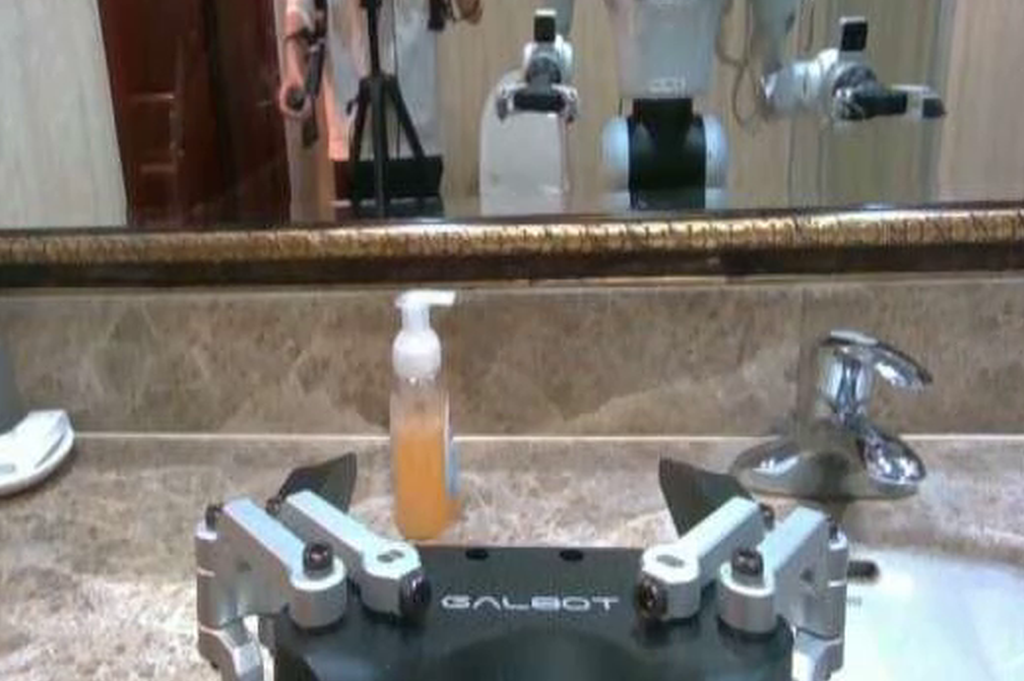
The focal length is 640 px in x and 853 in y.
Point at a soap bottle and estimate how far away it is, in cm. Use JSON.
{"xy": [422, 461], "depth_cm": 51.5}
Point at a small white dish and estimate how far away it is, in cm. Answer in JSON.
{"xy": [16, 461], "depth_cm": 59.7}
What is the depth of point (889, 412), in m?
0.589
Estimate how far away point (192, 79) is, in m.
1.839
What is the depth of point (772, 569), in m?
0.125
